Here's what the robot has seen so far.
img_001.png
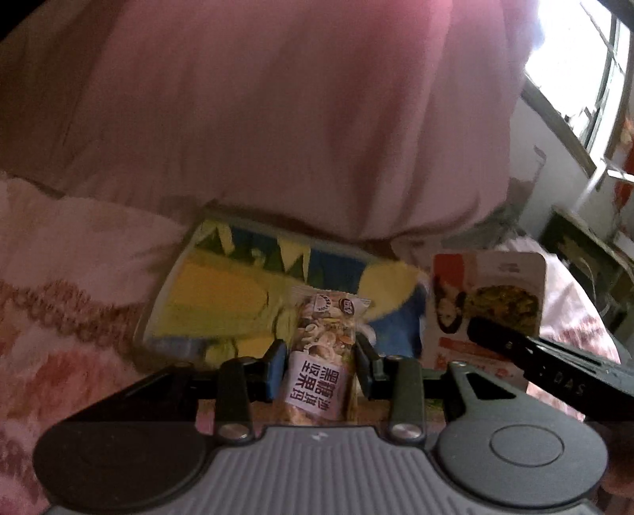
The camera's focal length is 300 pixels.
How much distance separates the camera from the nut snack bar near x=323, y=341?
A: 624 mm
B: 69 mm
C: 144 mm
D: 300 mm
C: 144 mm

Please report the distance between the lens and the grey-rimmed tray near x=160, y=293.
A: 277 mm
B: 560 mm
A: 277 mm

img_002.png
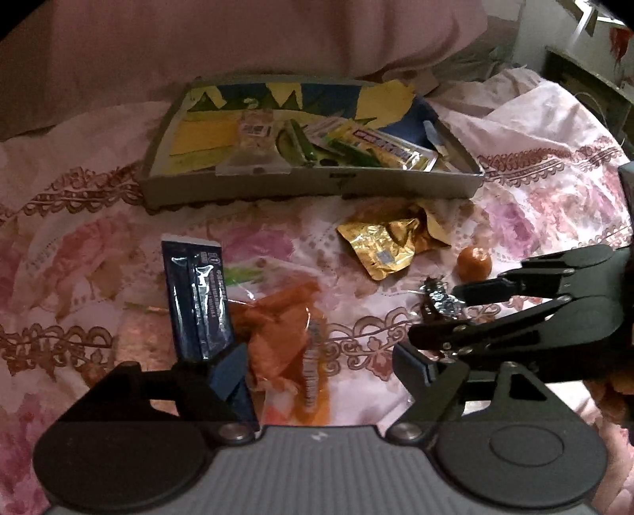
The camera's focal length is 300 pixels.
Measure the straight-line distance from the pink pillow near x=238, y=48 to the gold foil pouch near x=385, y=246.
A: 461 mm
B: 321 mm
A: 461 mm

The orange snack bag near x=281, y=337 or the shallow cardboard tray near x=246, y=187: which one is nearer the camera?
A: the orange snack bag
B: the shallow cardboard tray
A: the orange snack bag

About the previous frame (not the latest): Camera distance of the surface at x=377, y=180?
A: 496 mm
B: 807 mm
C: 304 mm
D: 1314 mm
A: 496 mm

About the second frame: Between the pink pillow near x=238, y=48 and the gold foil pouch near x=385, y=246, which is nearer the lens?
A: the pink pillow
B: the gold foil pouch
B: the gold foil pouch

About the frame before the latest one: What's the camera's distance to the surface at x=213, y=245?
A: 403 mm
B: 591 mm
A: 403 mm

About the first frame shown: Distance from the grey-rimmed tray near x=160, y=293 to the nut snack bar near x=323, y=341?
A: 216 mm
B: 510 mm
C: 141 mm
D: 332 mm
A: 216 mm

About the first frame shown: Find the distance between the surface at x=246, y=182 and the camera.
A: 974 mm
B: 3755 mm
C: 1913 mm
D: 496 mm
D: 496 mm

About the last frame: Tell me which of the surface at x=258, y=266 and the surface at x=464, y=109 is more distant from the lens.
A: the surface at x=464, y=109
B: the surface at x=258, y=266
A: the surface at x=464, y=109

